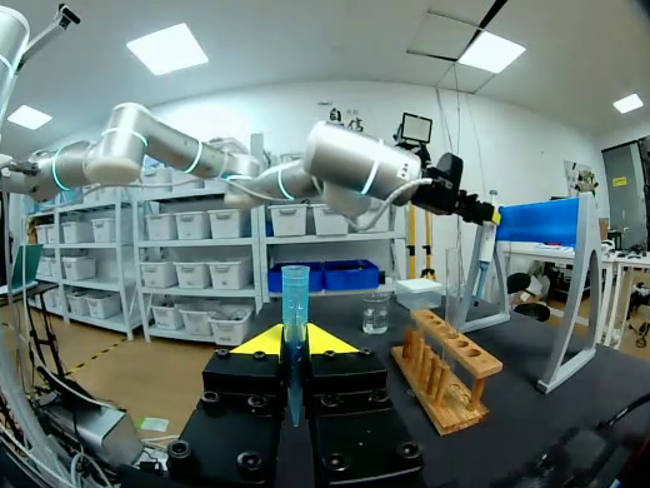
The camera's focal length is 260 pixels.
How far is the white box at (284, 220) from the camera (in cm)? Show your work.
True span ≈ 25.4 cm
Edge pixels: (271, 220), (305, 220)
Span in the image = 305 - 271 = 34 px
Distance from the camera = focal length · true span / span in the image = 260 · 25.4 / 34 = 194.2 cm
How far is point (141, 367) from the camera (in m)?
1.59
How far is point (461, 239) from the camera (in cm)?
242.8
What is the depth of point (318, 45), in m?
1.97
